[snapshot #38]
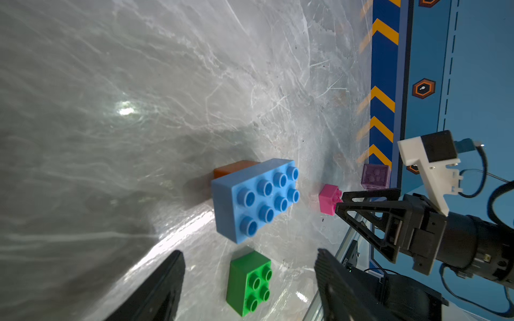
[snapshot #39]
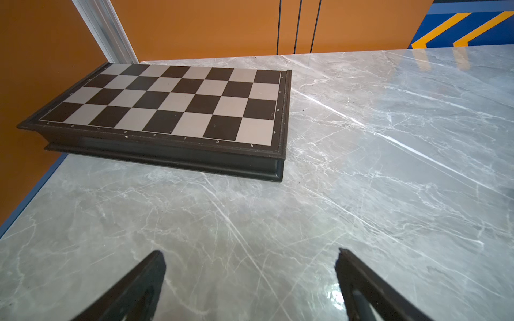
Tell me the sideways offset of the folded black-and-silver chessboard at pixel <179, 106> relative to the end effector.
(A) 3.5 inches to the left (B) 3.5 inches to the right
(A) 3.5 inches to the left
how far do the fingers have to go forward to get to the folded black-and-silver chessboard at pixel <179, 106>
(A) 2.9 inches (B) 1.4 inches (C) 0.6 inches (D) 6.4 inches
(D) 6.4 inches
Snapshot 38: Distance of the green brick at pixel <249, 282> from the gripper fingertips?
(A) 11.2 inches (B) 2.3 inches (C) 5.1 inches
(B) 2.3 inches
